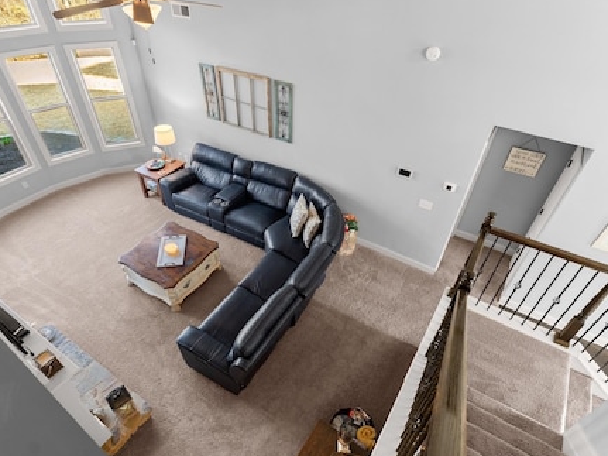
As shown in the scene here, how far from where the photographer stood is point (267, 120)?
18.3 feet

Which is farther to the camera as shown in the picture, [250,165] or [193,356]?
[250,165]

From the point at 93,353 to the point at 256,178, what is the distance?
3426 millimetres

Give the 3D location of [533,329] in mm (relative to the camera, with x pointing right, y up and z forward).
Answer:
(2188, -975, 3495)

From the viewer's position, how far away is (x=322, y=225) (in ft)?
16.5

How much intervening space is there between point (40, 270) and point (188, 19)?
14.3 feet

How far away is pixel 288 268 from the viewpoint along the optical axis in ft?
15.8

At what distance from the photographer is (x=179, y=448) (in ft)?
11.5

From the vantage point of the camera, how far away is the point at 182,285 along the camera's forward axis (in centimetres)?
465

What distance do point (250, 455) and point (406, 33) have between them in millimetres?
4685

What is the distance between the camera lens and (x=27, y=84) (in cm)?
687

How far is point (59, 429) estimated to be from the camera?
237 cm

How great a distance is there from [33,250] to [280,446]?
15.7 ft

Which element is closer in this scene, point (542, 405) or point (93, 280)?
point (542, 405)

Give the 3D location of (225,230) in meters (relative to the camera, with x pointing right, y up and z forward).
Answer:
(-1.33, -0.05, 5.93)

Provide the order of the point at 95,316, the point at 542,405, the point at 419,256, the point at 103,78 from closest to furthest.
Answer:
the point at 542,405, the point at 95,316, the point at 419,256, the point at 103,78

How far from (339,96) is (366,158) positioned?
2.97 feet

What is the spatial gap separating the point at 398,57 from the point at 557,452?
154 inches

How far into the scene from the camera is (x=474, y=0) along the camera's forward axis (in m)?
3.55

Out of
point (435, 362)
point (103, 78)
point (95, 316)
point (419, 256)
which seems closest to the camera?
point (435, 362)

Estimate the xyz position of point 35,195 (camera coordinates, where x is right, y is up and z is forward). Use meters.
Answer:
(-4.82, 0.58, 6.28)

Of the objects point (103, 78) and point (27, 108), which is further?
point (103, 78)

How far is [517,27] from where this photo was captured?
348 centimetres
